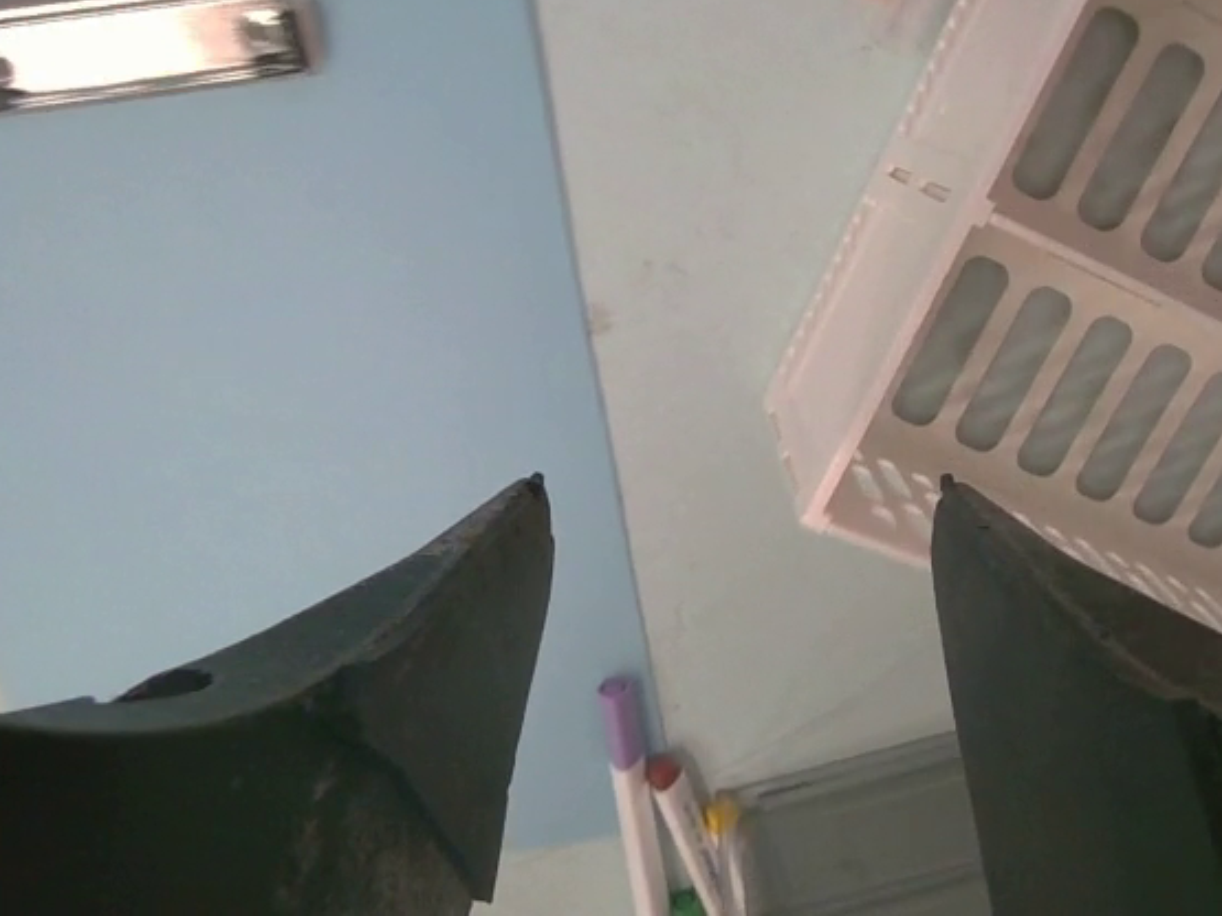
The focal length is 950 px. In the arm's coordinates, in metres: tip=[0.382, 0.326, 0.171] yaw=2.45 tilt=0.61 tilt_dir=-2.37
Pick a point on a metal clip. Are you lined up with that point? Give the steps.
Metal clip: at (128, 40)
Going straight down, the gripper lands at: (703, 303)
Error right in the image ≈ -0.155 m
Error up in the image ≈ 0.076 m
Image right, in the arm's axes = (cos(yaw), sin(yaw)) = (cos(2.45), sin(2.45)) = (-0.770, 0.638)
Image up, in the arm's axes = (-sin(yaw), cos(yaw)) = (-0.638, -0.770)
Move = error right · image right + error up · image up = -0.155 · (-0.770, 0.638) + 0.076 · (-0.638, -0.770) = (0.071, -0.157) m
New position = tip + move = (0.382, 0.326) + (0.071, -0.157) = (0.453, 0.169) m
Distance to move = √(0.071² + (-0.157)²) = 0.172 m
Lined up (within 0.02 m)? 0.172 ≥ 0.02, so no
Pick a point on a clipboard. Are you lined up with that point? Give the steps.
Clipboard: at (208, 309)
Going straight down, the gripper lands at: (703, 303)
Error right in the image ≈ -0.150 m
Error up in the image ≈ 0.001 m
Image right, in the arm's axes = (cos(yaw), sin(yaw)) = (cos(2.45), sin(2.45)) = (-0.770, 0.638)
Image up, in the arm's axes = (-sin(yaw), cos(yaw)) = (-0.638, -0.770)
Move = error right · image right + error up · image up = -0.150 · (-0.770, 0.638) + 0.001 · (-0.638, -0.770) = (0.115, -0.096) m
New position = tip + move = (0.382, 0.326) + (0.115, -0.096) = (0.497, 0.230) m
Distance to move = √(0.115² + (-0.096)²) = 0.150 m
Lined up (within 0.02 m)? 0.150 ≥ 0.02, so no
